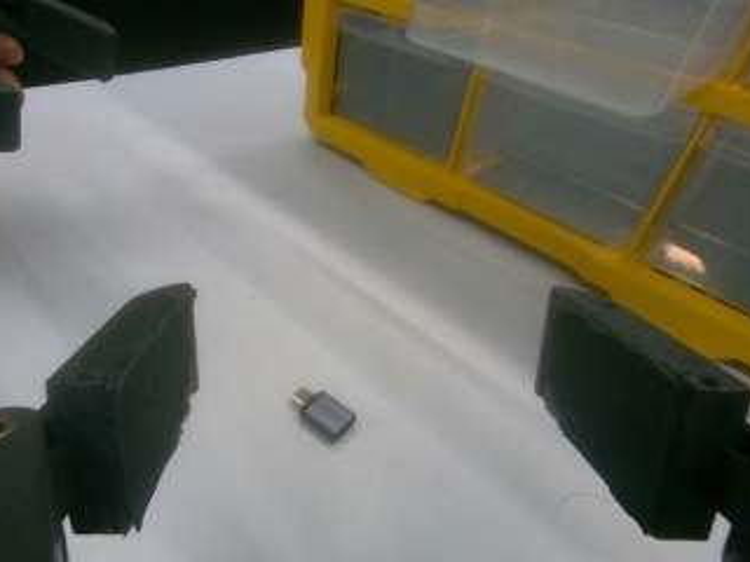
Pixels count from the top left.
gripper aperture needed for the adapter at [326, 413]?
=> ~1.5cm
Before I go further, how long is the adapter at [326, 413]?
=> ~2.7cm
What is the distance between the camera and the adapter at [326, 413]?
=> ~20.5cm
